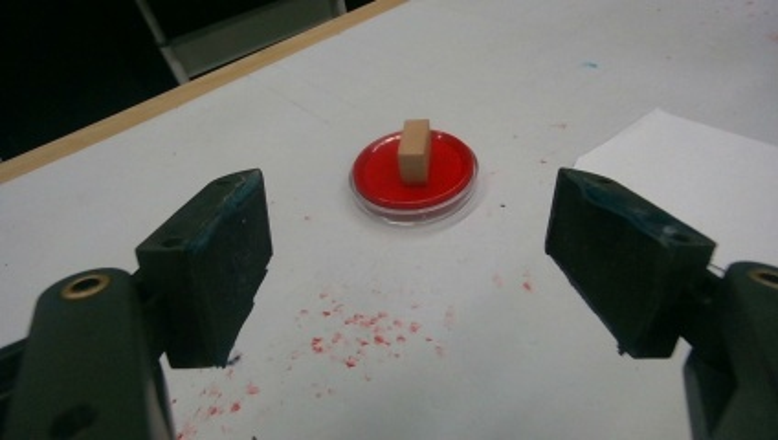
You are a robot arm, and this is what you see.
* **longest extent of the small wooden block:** 3.9 cm
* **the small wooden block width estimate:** 1.7 cm
